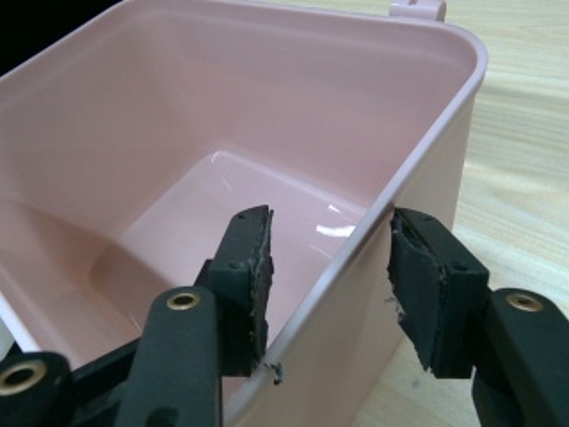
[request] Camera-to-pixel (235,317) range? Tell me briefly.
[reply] About 7.4cm from the camera.
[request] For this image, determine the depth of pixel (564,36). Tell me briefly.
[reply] About 30.8cm from the camera.
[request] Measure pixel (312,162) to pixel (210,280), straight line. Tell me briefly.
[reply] Roughly 19.6cm in a straight line.
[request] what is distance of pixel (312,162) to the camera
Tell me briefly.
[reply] I'd estimate 26.1cm.
